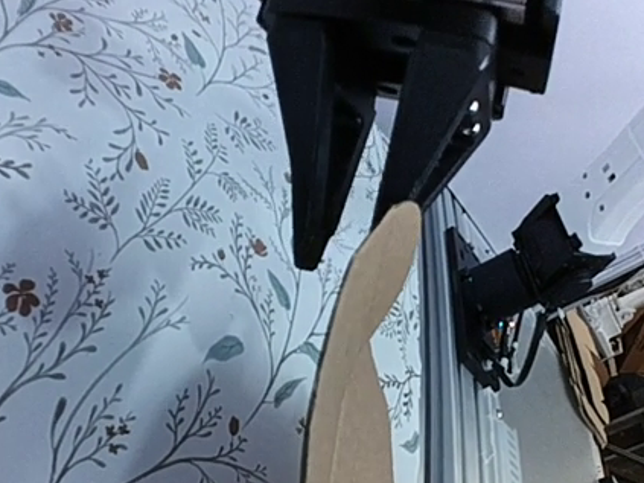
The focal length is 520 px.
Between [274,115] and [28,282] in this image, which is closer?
[28,282]

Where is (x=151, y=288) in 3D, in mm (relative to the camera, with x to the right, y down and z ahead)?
(-70, 19, 205)

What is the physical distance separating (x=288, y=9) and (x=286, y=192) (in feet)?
0.63

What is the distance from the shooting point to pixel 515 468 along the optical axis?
41.7 cm

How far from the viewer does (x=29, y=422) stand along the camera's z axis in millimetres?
136

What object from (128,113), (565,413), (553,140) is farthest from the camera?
(565,413)

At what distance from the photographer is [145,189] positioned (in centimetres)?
23.2

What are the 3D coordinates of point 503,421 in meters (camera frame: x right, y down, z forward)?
(0.171, 0.166, 0.445)

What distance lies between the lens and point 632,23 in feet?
1.69

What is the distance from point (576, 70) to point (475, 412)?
16.88 inches

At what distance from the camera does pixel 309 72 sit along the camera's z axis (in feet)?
0.49

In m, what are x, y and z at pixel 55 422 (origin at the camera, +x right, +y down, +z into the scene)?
(-0.085, 0.057, 0.143)

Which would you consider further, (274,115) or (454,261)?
(454,261)

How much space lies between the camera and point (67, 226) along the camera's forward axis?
0.19 metres

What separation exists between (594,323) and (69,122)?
4.318 ft

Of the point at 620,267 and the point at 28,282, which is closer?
the point at 28,282

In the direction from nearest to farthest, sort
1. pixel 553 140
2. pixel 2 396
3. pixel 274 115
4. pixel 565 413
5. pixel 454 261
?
pixel 2 396 < pixel 274 115 < pixel 454 261 < pixel 553 140 < pixel 565 413

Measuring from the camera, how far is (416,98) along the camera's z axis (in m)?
0.14

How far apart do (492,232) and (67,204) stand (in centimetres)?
64.1

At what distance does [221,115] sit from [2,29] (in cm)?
14.9

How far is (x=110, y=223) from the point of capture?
0.670ft

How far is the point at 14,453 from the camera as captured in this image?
0.13 m

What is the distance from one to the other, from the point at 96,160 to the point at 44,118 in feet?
0.10
